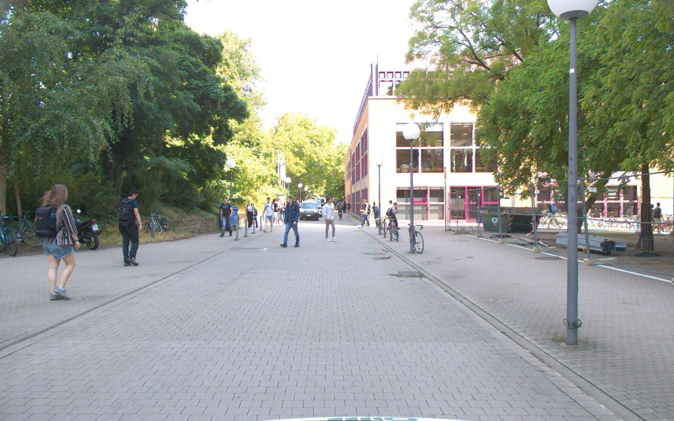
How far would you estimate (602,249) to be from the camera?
16507mm

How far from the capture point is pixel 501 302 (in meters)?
8.75

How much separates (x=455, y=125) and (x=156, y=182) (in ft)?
87.4

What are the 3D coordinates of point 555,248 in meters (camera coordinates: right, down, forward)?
(6.32, 1.18, 16.81)

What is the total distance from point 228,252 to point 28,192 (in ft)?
20.4

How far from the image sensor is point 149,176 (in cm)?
2702

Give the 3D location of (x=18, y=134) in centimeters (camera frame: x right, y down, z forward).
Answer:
(-816, -174, 1425)

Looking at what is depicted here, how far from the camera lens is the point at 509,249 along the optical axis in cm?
1731

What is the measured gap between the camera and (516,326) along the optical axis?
7103mm

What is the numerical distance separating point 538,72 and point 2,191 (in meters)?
15.9

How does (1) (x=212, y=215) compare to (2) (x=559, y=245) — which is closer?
(2) (x=559, y=245)

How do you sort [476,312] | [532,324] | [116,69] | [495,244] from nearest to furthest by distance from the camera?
[532,324]
[476,312]
[116,69]
[495,244]

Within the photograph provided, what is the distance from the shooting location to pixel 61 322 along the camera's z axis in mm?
7215

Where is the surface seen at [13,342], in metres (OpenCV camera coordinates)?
(-3.60, 1.42, 6.21)

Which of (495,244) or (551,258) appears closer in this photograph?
(551,258)

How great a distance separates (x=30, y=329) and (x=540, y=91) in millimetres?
13886

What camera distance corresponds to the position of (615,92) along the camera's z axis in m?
13.3

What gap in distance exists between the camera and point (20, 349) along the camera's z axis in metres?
5.96

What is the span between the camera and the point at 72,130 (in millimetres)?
15263

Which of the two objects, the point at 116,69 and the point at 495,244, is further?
the point at 495,244

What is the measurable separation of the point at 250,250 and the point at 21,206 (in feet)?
22.7

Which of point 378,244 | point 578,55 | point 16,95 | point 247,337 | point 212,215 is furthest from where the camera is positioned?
point 212,215

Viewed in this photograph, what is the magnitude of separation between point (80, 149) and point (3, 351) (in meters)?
10.5
